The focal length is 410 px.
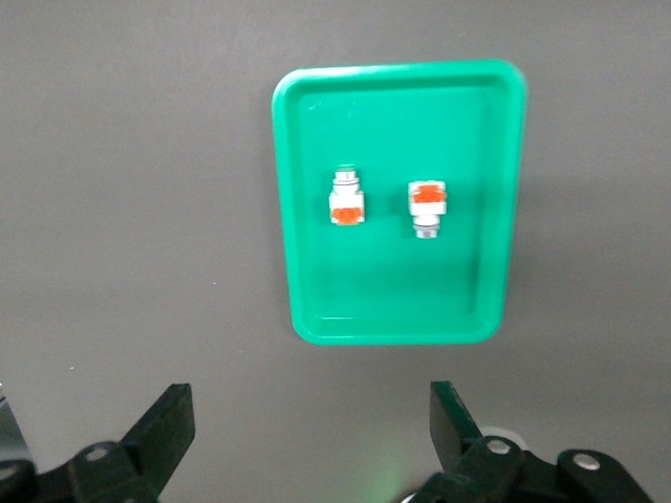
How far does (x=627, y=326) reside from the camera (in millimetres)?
531

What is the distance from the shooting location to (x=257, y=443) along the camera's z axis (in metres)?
0.640

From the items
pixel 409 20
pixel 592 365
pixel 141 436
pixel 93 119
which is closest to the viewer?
pixel 141 436

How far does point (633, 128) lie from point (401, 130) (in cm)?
25.6

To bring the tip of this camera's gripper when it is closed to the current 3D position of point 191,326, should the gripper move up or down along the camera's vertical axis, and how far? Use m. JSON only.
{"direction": "down", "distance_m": 0.037}

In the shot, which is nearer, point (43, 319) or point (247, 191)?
point (247, 191)

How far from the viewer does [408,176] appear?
0.478 meters

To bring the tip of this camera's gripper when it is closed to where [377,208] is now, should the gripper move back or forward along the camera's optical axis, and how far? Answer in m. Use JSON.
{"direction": "forward", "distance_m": 0.330}

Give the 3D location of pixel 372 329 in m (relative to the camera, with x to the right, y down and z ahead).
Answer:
(0.045, 0.097, 0.537)

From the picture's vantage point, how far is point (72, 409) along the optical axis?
637 mm

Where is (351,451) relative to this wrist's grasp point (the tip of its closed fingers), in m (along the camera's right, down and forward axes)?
(0.031, 0.244, 0.470)

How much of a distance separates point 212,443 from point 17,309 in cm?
34.8

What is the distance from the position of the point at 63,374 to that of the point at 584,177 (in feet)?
2.522

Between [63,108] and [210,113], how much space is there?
0.175 metres

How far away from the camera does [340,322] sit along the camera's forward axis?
547 millimetres

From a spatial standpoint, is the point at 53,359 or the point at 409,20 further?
the point at 53,359

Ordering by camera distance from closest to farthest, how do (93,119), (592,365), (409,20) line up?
1. (409,20)
2. (93,119)
3. (592,365)

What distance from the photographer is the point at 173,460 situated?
0.134 metres

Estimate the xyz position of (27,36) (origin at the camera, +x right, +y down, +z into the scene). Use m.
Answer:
(-0.343, -0.243, 0.446)

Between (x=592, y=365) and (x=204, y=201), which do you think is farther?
(x=592, y=365)

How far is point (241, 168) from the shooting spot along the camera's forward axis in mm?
486

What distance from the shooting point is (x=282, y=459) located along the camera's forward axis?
64.9cm

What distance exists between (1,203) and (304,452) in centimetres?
55.0

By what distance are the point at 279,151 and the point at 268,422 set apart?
0.413 m

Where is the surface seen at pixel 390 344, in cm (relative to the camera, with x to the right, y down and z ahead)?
(7.1, 12.2, 56.0)

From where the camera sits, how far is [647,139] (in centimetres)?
44.9

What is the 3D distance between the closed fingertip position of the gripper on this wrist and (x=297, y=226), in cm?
33.8
